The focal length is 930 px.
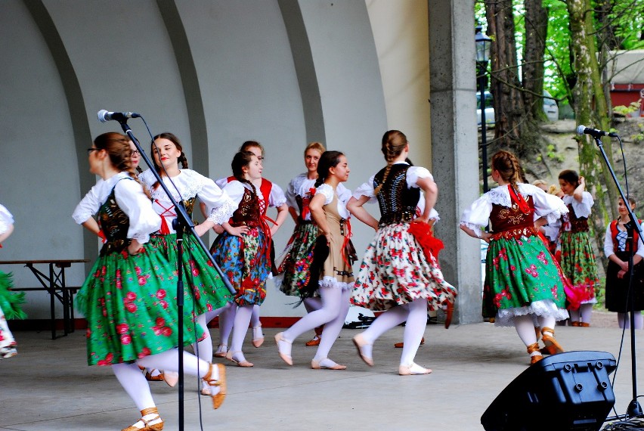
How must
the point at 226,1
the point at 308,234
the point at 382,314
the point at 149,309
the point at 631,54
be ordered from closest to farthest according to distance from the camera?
the point at 149,309, the point at 382,314, the point at 308,234, the point at 226,1, the point at 631,54

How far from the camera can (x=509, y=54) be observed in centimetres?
1912

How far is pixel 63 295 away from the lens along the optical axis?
9.27 metres

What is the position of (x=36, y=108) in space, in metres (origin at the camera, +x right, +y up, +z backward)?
(-2.96, 1.11, -9.65)

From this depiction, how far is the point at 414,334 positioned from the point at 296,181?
7.62 feet

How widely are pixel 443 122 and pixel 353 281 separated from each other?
11.1 ft

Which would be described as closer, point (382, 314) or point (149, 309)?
point (149, 309)

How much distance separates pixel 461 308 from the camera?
9.48 metres

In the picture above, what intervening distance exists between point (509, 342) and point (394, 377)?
7.18ft

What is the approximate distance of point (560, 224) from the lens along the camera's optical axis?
32.3 feet

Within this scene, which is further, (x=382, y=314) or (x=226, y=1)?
(x=226, y=1)

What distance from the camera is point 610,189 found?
14.7m

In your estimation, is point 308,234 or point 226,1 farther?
point 226,1

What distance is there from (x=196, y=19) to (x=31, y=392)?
468 centimetres

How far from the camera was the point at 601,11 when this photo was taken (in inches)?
537

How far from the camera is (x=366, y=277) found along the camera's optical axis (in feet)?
20.8

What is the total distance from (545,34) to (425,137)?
10348 mm

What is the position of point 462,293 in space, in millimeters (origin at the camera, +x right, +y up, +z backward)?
(1433, -800, -9492)

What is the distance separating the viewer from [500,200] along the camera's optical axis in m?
6.50

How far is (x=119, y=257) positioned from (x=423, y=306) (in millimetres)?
2448

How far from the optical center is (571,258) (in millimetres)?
9719

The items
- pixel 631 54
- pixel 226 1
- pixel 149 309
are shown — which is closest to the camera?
pixel 149 309

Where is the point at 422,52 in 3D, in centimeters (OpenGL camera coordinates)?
(106, 173, -987)
